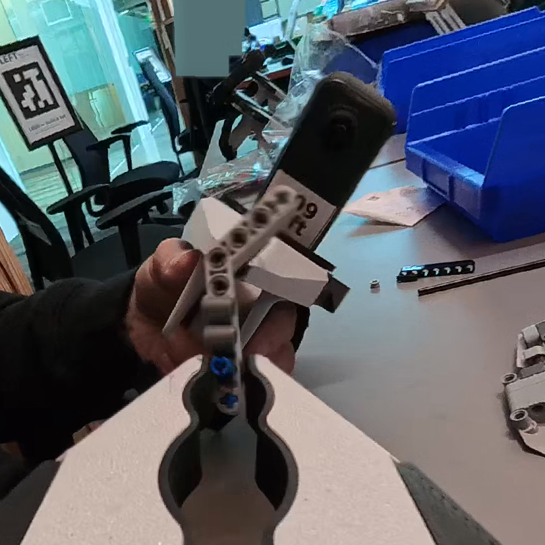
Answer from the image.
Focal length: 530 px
How far away from the viewer does the grey table near (x=535, y=513) sit?

The z-distance from the camera to the grey table near (x=535, y=513) is 21.0 centimeters.

Is the point at (x=470, y=143) farther from the camera than the light grey angled beam near (x=229, y=267), or is it the other way around?

Between the point at (x=470, y=143) and the light grey angled beam near (x=229, y=267), the greater distance from the camera belongs to the point at (x=470, y=143).

Which lies at the greater depth: the black beam near (x=435, y=269) or the point at (x=441, y=113)?

Seen from the camera, of the black beam near (x=435, y=269) and the point at (x=441, y=113) the further one is the point at (x=441, y=113).

